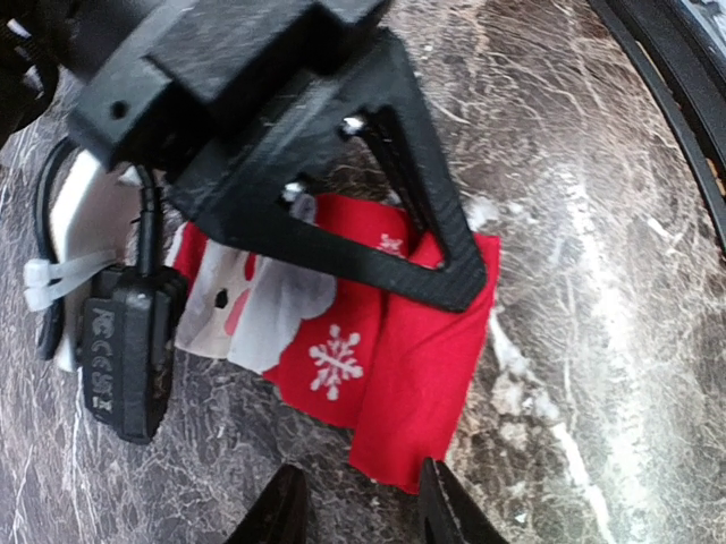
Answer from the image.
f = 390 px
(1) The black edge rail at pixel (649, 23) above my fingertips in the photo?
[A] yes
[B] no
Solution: A
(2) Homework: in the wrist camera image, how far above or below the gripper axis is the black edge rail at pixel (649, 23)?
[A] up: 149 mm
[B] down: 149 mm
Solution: A
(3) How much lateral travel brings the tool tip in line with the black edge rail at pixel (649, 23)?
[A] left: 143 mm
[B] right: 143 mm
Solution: B
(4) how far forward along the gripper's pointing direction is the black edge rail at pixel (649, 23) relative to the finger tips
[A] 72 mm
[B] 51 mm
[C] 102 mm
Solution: C
